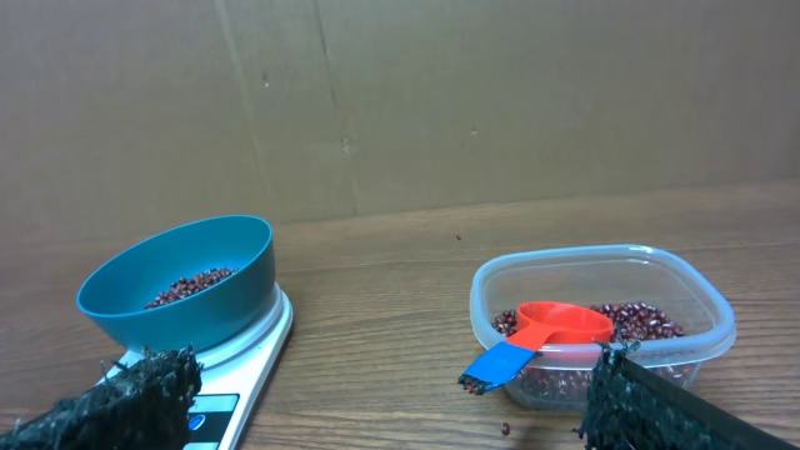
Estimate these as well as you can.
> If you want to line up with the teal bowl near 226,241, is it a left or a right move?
Left.
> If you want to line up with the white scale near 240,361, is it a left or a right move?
Left.
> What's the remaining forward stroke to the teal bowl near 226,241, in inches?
12.7 in.
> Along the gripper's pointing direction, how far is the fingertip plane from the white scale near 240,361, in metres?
0.195 m.
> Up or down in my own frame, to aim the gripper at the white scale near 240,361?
Down.
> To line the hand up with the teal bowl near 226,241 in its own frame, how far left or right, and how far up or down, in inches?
7.4 in to the left, 5.2 in down.
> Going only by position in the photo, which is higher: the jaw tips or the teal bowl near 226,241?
The teal bowl near 226,241.
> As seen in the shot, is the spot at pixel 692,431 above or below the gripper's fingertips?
Below.
